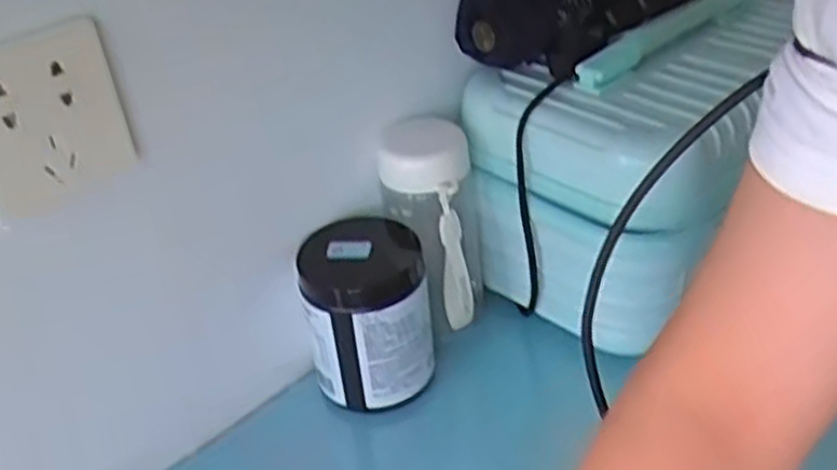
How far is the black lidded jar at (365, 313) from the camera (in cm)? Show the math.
Opposite edges: (351, 216), (390, 408)
True span ≈ 14.5 cm
Span in the image = √((390 - 351)² + (408 - 216)²) = 196 px
Focal length ≈ 840 px
Depth = focal length · true span / span in the image = 840 · 14.5 / 196 = 62.1 cm
